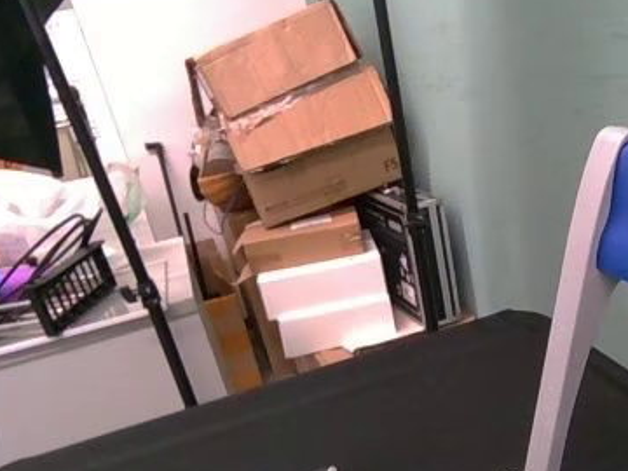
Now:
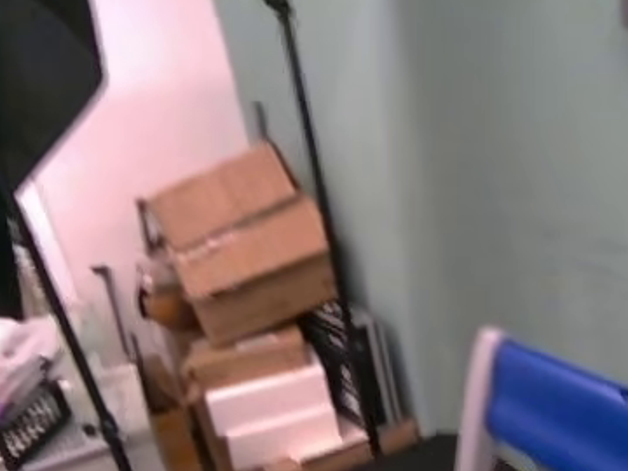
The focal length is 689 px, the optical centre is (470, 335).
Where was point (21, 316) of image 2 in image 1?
[60, 173]
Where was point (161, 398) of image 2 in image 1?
[214, 283]
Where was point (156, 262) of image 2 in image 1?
[207, 132]
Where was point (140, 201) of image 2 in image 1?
[190, 62]
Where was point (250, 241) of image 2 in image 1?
[306, 111]
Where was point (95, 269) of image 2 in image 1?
[149, 146]
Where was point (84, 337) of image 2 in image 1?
[127, 203]
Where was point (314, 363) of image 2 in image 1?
[371, 249]
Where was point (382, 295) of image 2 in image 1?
[447, 178]
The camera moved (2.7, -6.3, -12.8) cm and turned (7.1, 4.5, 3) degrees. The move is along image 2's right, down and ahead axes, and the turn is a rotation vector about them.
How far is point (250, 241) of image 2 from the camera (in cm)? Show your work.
Match in image 1: (306, 111)
Lens distortion: small
Corrected for the turn = (306, 111) rotated by (-7.1, -4.5, -3) degrees = (244, 208)
Disparity in y = 208 - 241 = -33 px
Pixels from centre = 208 - 335 = -127 px
Depth = (focal length × move down - pixels from centre × move ahead) / disparity = (689 × (-6.3) - (-127) × (-12.8)) / (-33) = (-4340.7 - 1625.6) / (-33) = -5966.3 / (-33) = 180.8 cm
